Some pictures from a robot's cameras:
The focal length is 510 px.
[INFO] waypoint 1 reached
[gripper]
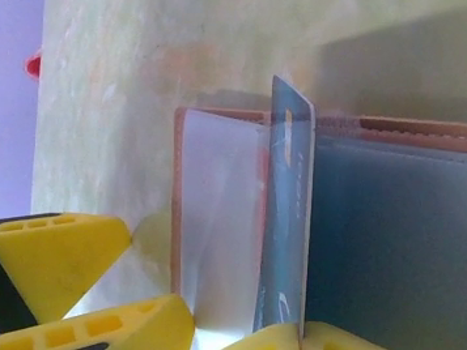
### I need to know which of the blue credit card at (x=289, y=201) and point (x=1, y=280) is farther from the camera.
Point (x=1, y=280)

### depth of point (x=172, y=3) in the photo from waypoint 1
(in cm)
22.4 cm

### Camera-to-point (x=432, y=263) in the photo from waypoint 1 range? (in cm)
9.1 cm

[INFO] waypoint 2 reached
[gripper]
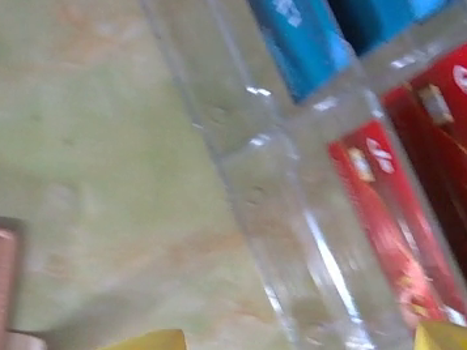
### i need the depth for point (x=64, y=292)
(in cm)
21.9 cm

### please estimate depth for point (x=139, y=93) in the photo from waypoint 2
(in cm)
21.8 cm

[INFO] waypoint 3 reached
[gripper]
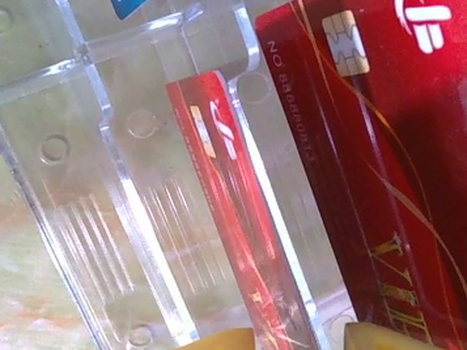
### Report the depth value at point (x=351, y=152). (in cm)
9.5 cm

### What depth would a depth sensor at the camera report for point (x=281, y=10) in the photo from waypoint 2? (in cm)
16.3 cm

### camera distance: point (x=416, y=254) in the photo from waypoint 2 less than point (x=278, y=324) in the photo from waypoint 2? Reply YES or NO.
YES

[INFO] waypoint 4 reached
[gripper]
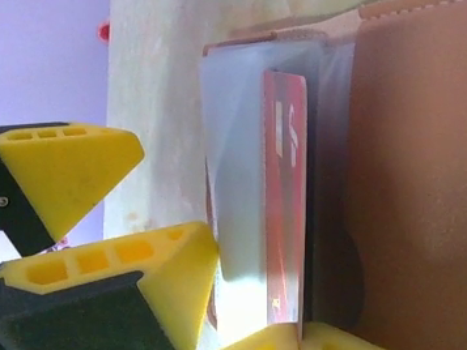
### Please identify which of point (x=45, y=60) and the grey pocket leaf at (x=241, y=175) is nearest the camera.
The grey pocket leaf at (x=241, y=175)

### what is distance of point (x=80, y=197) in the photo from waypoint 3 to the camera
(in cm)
15.1 cm

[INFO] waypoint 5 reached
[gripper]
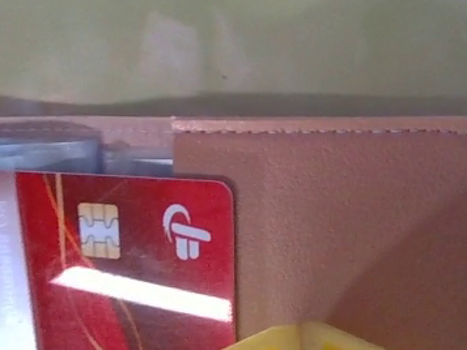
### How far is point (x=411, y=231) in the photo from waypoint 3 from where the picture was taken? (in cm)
9.0 cm

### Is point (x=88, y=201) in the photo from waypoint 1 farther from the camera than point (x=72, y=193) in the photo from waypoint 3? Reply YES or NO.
YES

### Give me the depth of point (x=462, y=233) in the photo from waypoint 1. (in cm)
8.6 cm

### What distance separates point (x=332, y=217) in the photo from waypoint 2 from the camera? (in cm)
21.0 cm

